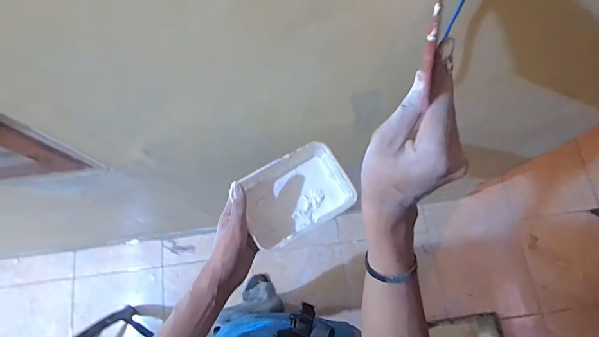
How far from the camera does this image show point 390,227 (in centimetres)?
34.6

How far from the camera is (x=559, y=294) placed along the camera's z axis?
1.594 meters

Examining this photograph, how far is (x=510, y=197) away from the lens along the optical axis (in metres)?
1.686

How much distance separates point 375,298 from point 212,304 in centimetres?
23.5

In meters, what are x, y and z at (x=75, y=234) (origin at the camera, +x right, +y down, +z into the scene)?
(-1.176, 0.346, 1.882)

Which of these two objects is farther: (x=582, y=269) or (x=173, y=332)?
(x=582, y=269)

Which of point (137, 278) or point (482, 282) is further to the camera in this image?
point (137, 278)

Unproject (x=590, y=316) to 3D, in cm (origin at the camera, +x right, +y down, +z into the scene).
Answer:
(129.2, 65.7, 158.9)

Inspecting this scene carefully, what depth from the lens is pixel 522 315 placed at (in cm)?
155.0

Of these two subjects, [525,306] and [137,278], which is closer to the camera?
[525,306]

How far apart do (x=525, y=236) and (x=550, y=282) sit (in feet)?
0.703

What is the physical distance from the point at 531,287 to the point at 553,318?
5.65 inches

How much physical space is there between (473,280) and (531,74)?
128.5 cm

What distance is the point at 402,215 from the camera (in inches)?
13.49

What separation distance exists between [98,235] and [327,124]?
1.706m

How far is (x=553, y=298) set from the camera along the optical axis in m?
1.588

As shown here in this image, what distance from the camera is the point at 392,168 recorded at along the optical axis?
310mm

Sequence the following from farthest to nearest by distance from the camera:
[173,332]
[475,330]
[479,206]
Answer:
[479,206] > [475,330] > [173,332]

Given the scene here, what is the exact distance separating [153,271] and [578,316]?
1957 millimetres

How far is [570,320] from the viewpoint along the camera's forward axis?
1.554 metres

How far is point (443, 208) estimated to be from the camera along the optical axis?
1.664 metres

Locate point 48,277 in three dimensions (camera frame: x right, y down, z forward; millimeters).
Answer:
(-1339, 581, 1913)

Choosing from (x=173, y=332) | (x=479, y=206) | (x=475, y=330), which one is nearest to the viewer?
(x=173, y=332)
